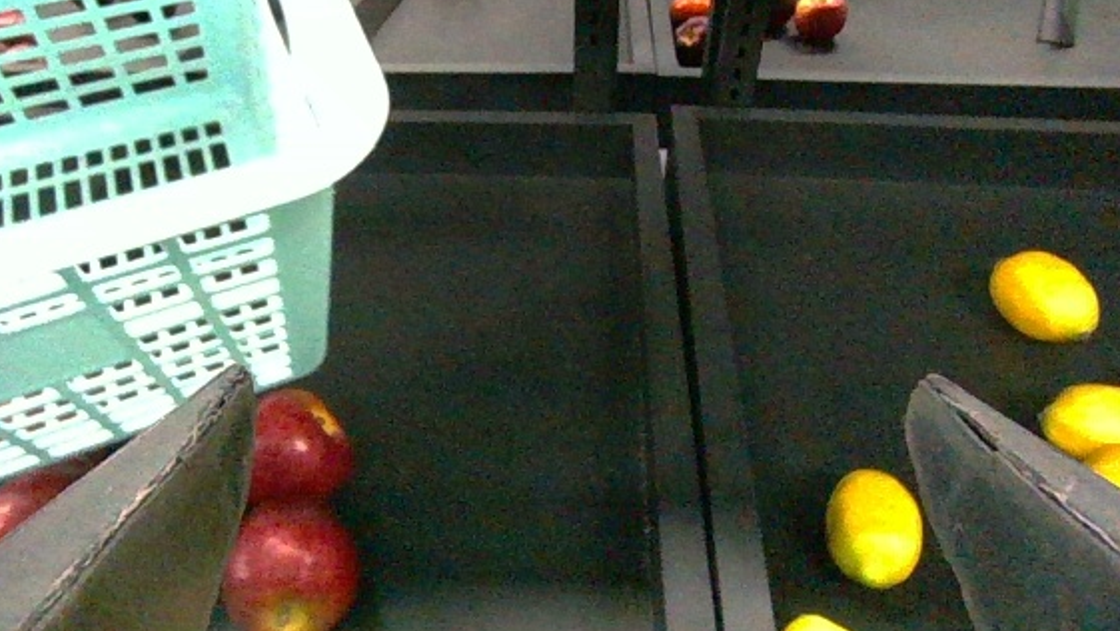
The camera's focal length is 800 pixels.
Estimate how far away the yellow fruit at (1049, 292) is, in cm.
69.4
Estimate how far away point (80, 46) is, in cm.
41.3
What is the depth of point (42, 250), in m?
0.196
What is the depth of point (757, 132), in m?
0.859
